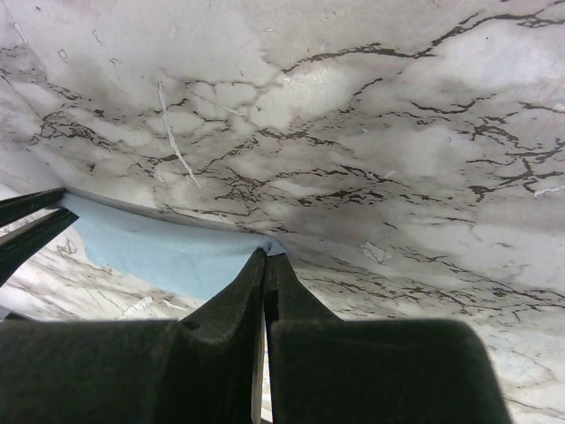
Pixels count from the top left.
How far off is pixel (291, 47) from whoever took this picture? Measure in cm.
Looks like 8.9cm.
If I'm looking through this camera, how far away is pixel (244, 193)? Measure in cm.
It's 13.2cm away.
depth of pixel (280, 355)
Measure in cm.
The camera is 3.2cm from pixel (280, 355).
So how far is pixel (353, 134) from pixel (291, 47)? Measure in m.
Around 0.029m, point to point.
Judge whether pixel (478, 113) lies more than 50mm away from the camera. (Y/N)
Y
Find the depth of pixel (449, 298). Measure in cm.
Estimated at 12.8cm.
